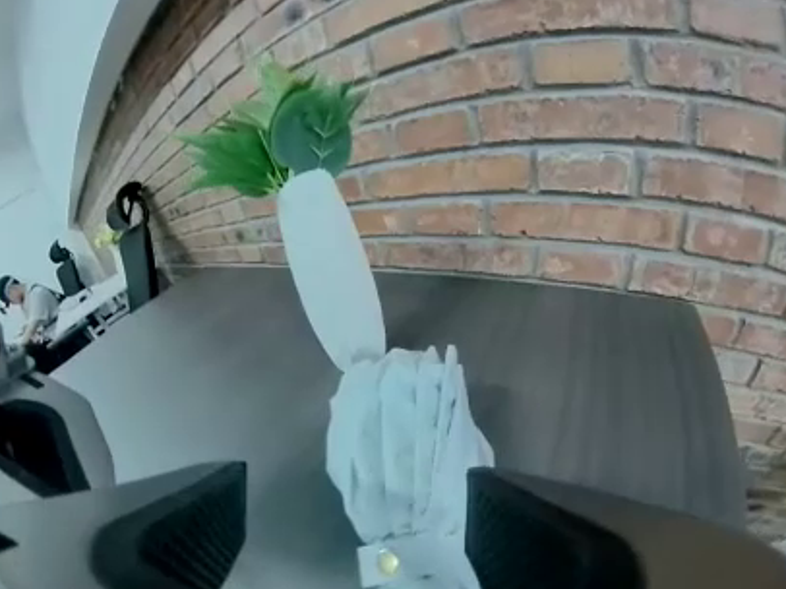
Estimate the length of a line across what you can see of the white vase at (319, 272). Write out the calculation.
Actual span ~ 7.2 cm
Edge pixels: (294, 282), (365, 257)
Apparent span = sqrt((365 - 294)**2 + (282 - 257)**2) = 75 px
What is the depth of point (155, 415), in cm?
36.3
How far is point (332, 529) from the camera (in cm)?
19.3
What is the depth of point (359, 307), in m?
0.277
